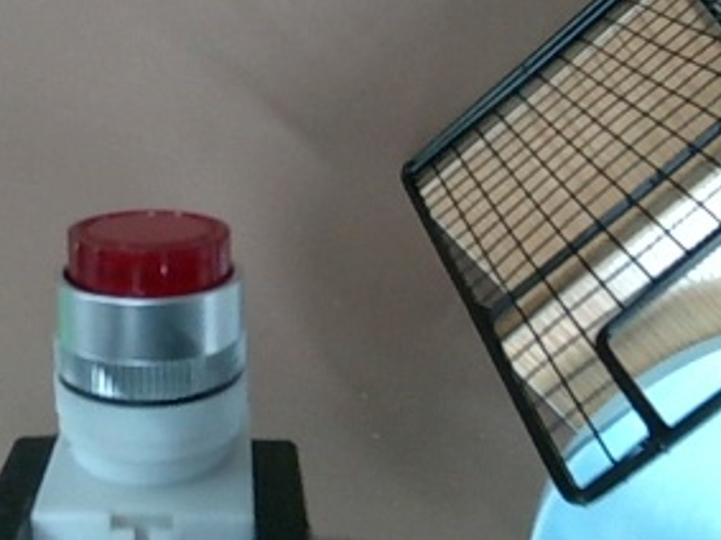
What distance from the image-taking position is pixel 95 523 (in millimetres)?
134

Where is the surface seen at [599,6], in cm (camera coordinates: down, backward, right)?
(-12.2, -46.3, 10.9)

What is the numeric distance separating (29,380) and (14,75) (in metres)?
0.17

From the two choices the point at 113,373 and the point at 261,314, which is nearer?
the point at 113,373

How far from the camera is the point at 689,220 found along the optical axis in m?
0.33

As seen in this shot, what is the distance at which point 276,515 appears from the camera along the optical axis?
139mm

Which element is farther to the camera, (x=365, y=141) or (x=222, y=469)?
(x=365, y=141)

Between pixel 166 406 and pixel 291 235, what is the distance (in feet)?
1.19

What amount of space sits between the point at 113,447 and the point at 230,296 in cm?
2.6

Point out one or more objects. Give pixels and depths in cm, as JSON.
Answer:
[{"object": "red button", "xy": [143, 375], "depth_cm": 13.4}]

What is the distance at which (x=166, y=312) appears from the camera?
132mm

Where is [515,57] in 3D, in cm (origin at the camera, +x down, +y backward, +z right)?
(-10.1, -47.4, 7.2)

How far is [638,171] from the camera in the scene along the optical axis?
0.36m

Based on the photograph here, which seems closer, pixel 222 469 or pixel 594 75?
pixel 222 469

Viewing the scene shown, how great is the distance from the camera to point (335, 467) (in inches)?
21.92

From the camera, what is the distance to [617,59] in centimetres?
43.2

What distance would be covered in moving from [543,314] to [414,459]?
0.776 ft

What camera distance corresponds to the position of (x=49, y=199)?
475 millimetres
